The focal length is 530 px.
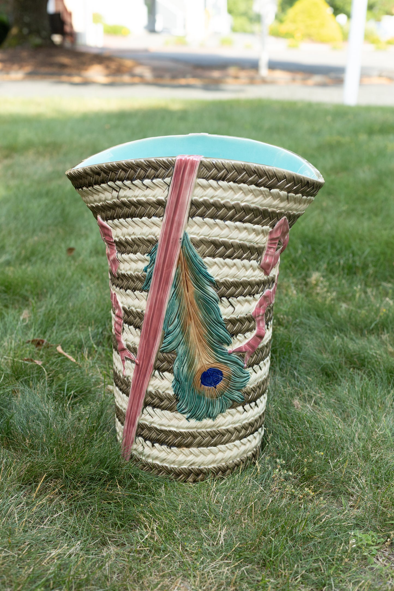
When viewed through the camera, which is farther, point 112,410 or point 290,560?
point 112,410

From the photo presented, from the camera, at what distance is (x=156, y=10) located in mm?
33250

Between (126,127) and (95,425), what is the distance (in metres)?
4.38

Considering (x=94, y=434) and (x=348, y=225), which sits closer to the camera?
(x=94, y=434)

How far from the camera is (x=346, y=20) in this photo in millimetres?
30828

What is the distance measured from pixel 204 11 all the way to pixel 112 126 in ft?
105

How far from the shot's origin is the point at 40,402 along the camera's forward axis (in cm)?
148

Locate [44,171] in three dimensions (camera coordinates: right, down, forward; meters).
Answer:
(-1.15, -0.94, 4.00)

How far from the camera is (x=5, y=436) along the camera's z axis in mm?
1376

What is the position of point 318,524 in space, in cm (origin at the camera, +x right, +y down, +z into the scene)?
(27, 51, 117)

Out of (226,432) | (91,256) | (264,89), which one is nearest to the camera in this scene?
(226,432)

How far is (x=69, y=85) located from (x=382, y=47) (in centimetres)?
1931

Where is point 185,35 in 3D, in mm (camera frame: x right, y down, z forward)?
(-706, -15293, 31141)

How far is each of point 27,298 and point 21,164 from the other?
2.31 m

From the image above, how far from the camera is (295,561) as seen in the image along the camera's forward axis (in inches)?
43.0

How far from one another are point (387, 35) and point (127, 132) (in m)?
30.8

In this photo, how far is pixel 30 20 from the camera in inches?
511

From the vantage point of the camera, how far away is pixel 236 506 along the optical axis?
1205mm

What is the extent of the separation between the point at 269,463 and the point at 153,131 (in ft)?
13.6

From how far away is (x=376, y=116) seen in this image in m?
6.05

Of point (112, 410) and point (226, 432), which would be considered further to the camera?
point (112, 410)

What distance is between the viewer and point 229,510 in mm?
1192

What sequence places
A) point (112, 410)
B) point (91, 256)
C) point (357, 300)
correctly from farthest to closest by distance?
1. point (91, 256)
2. point (357, 300)
3. point (112, 410)
